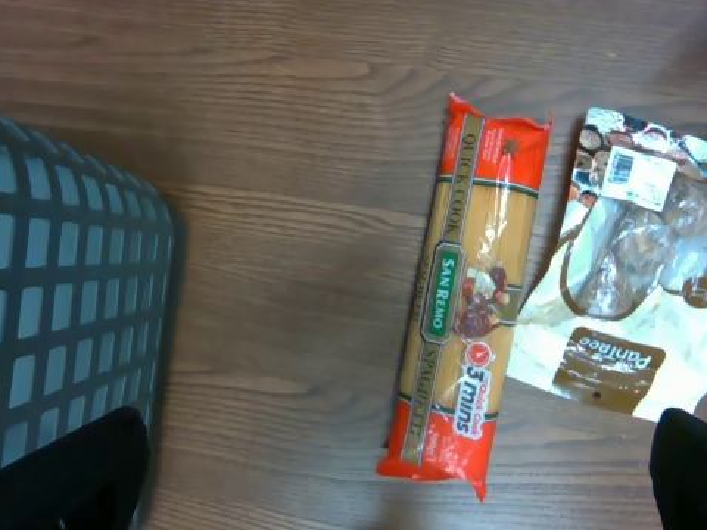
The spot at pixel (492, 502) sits 0.399 meters from the camera.
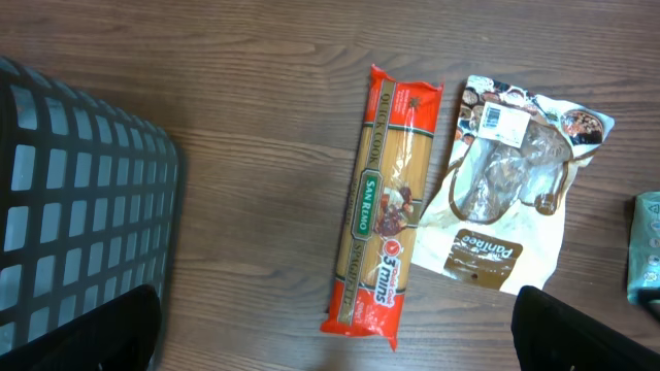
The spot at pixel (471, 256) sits 0.377 meters from the camera.
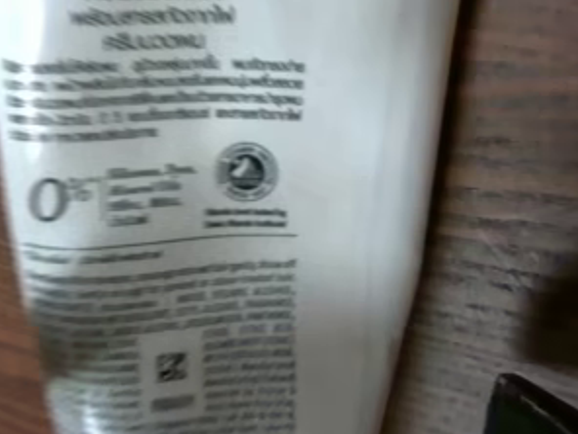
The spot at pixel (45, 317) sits 0.078 meters from the camera.
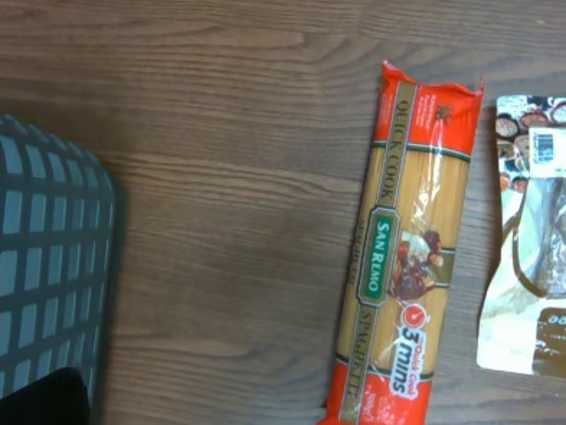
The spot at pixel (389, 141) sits 0.373 meters from the camera.
